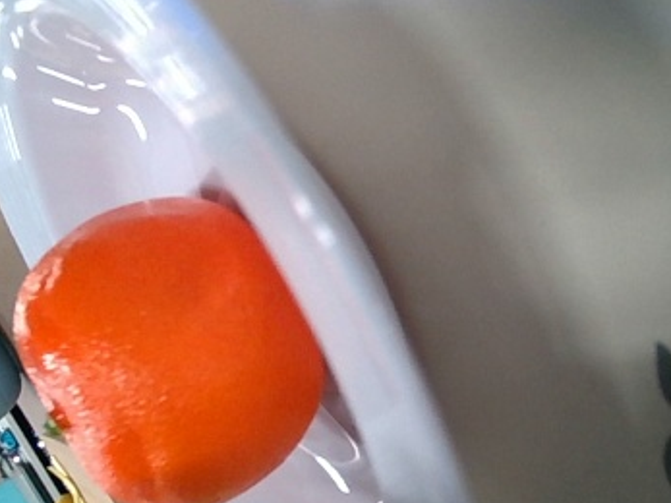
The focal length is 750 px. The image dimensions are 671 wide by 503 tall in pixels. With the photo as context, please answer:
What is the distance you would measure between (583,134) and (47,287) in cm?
10.6

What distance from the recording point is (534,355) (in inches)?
5.13

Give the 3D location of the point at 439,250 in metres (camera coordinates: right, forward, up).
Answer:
(0.019, 0.138, 0.000)

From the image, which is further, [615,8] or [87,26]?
[87,26]

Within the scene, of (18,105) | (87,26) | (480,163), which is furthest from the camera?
(18,105)

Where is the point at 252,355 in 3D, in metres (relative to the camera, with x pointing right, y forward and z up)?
(-0.016, 0.147, -0.021)

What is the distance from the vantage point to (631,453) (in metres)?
0.12

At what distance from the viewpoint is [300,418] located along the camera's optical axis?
158mm

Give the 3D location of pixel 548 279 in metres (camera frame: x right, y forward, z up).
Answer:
(0.034, 0.120, -0.005)

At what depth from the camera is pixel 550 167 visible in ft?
0.36

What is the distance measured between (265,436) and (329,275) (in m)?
0.04

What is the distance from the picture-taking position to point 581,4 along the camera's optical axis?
0.309 ft

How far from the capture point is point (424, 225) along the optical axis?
0.455ft

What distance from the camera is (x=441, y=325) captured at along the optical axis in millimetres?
148

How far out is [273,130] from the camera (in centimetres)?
13.3

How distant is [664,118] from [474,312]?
5.5cm

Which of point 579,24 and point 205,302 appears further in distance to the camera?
point 205,302

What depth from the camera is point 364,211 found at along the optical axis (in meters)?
0.15

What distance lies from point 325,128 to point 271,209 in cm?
2.7

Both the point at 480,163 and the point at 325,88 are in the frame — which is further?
the point at 325,88

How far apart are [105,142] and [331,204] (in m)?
0.10

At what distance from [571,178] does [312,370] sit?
0.239ft

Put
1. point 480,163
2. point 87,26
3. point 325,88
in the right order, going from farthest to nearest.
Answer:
point 87,26, point 325,88, point 480,163
